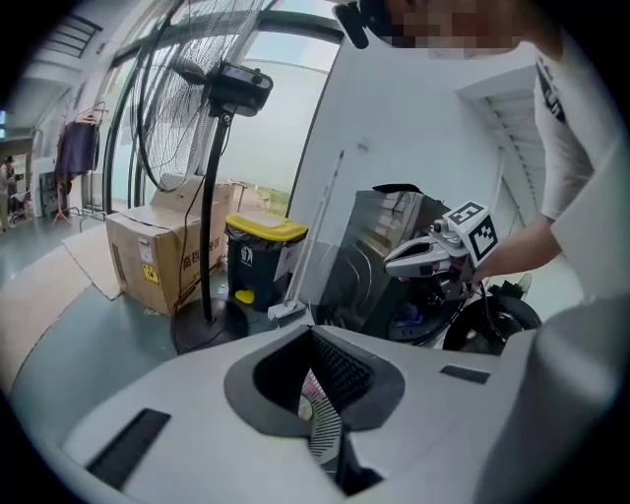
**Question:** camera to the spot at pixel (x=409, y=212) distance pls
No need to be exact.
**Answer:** 14 inches

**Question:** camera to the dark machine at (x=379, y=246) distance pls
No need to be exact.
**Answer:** 18 inches

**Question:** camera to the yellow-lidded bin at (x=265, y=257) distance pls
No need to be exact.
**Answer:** 28 inches

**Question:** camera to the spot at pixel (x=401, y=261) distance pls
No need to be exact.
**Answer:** 8 inches

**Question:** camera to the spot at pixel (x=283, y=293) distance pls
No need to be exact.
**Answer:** 41 inches

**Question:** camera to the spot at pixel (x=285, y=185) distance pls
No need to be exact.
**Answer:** 46 inches

